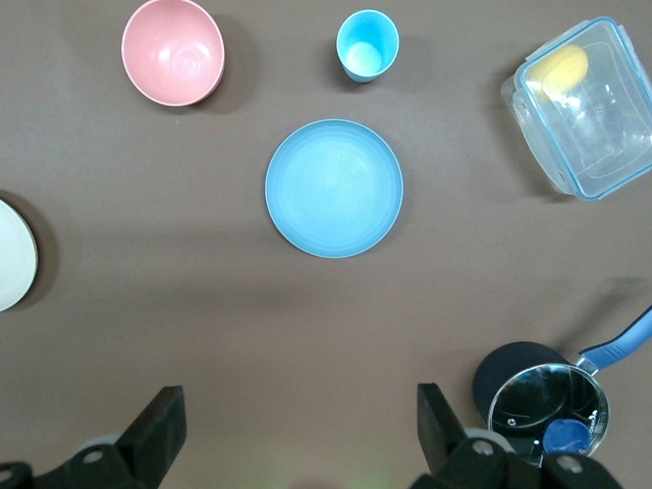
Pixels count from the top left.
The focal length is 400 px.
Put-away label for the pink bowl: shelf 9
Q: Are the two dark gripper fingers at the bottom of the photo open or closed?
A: Open, spread apart
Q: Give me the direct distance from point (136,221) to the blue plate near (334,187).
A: about 12.4 in
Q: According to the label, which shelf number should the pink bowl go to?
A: The pink bowl should go to shelf 9.
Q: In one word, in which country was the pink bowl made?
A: Unknown
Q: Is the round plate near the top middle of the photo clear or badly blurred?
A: Clear, not badly blurred
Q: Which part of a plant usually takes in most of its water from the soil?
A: The roots
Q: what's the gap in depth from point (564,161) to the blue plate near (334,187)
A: about 3.7 in
